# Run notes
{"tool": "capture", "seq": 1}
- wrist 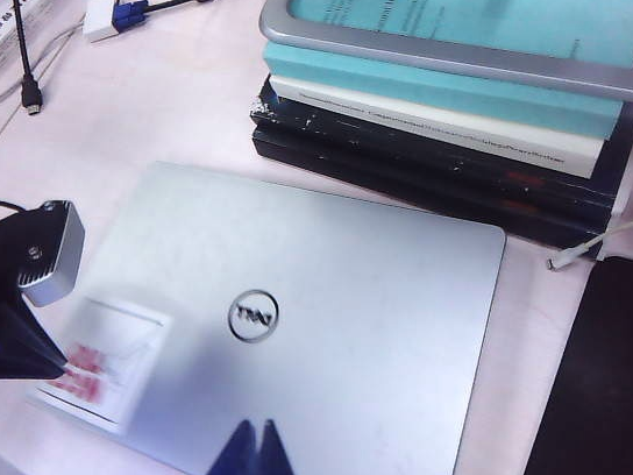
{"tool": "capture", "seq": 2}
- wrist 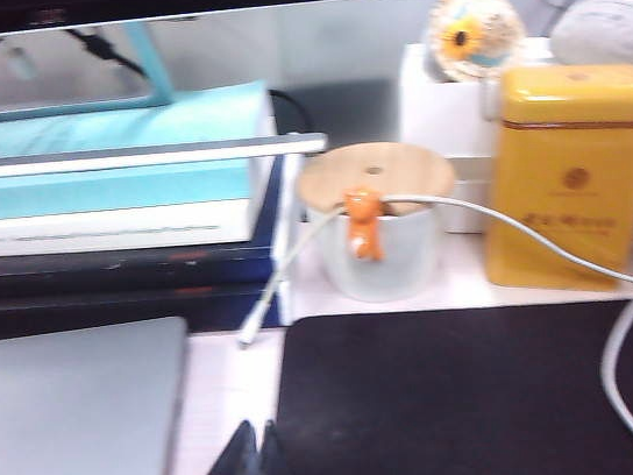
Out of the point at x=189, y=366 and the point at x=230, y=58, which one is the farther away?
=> the point at x=230, y=58
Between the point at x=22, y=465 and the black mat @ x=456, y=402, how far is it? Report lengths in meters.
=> 0.216 m
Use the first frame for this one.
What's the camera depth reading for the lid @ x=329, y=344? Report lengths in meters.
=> 0.388 m
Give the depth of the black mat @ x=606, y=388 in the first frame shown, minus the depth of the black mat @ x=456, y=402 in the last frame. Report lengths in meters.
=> 0.061 m
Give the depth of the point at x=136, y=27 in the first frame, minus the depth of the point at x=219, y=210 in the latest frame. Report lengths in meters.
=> 0.261 m
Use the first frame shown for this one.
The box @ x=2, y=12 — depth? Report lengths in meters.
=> 0.653 m
